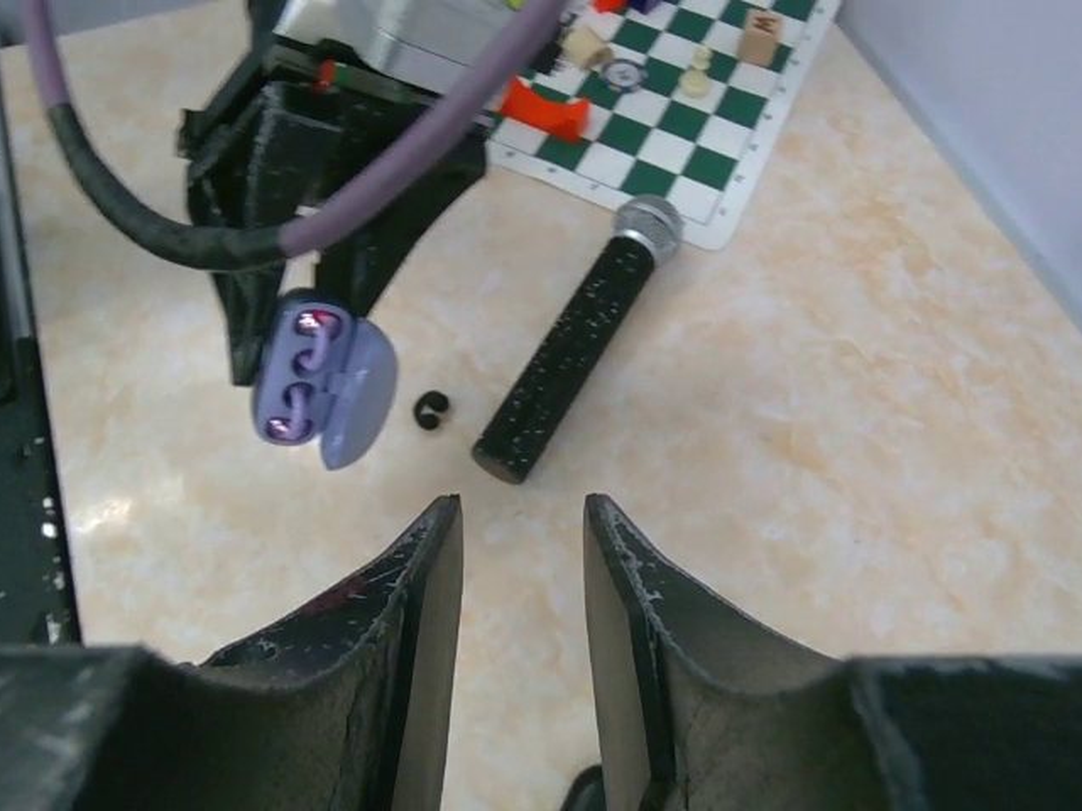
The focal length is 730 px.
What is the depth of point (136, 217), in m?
0.164
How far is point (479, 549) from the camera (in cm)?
45.3
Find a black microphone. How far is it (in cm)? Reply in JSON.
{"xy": [644, 244], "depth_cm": 50.3}
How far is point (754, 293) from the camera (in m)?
0.539
